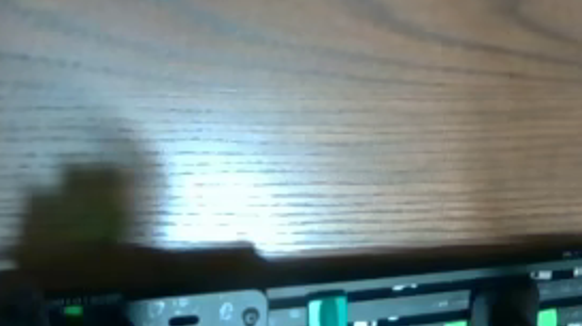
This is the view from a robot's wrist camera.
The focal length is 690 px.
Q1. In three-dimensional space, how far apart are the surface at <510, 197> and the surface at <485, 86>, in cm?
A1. Approx. 7.6 centimetres

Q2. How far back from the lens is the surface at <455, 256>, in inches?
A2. Approx. 17.3 inches

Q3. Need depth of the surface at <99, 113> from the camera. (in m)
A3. Approx. 0.379 metres

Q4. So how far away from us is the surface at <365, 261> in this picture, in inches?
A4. Approx. 16.9 inches

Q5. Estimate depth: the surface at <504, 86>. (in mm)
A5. Approx. 411 millimetres

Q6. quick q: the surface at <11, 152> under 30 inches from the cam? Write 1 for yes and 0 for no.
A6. 1

